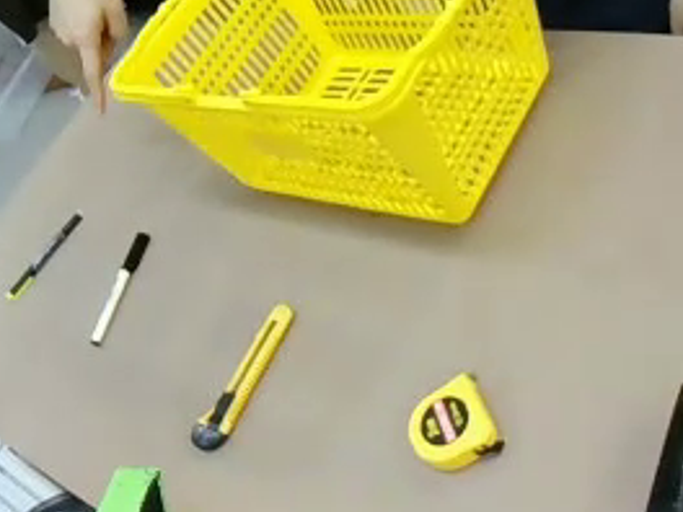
Q: Which is closer to the camera if you compare the spot at [619, 394] and the spot at [272, 283]?
A: spot at [619, 394]
Q: What is the Euclidean distance between the spot at [503, 21] and the spot at [461, 55] (metres)?
A: 0.066
Q: Which is farther from the spot the photo was taken from, the spot at [617, 76] or the spot at [329, 32]?
A: spot at [329, 32]
Q: I'd like the distance from the camera to the spot at [461, 140]. Give it in metres.
A: 0.739
Q: So how far away from us is the spot at [503, 21] in this picture (metres)?
A: 0.744
Q: i need the depth for the spot at [461, 55]
Give it in metres.
A: 0.707
